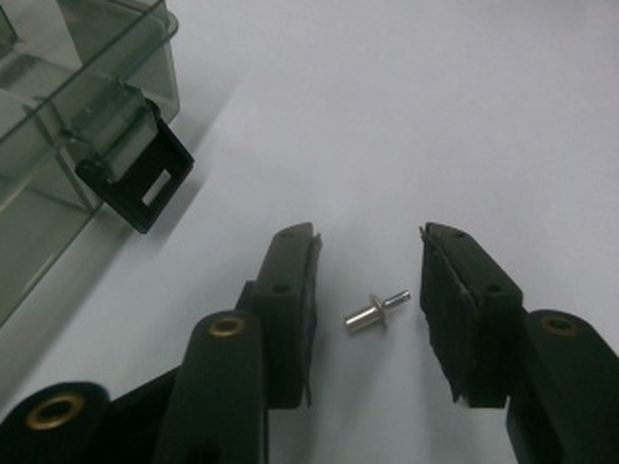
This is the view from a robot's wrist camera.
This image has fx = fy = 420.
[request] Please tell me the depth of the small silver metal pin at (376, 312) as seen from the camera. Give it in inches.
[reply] 4.5 in.
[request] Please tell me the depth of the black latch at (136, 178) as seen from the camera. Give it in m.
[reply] Around 0.111 m.
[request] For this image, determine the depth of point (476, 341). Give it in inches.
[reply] I'd estimate 2.8 in.
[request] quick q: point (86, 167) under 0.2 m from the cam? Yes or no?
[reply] yes
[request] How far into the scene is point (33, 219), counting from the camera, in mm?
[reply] The camera is 98 mm from point (33, 219).
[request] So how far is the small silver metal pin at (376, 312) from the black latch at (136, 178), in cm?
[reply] Estimated: 7.3 cm.
